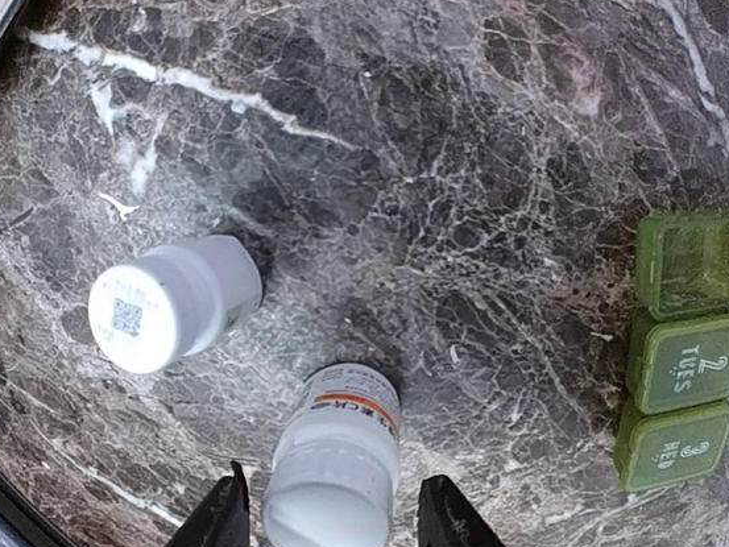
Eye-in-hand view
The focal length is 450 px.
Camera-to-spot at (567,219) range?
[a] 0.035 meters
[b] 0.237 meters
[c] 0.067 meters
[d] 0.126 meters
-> [d]
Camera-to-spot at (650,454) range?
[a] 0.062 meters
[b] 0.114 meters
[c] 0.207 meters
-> [b]
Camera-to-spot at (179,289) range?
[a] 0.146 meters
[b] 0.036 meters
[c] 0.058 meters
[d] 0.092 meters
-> [d]
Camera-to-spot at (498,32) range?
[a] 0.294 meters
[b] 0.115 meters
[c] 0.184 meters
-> [b]
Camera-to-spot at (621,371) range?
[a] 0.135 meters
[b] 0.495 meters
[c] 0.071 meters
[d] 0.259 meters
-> [a]
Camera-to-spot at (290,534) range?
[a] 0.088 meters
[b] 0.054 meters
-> [a]
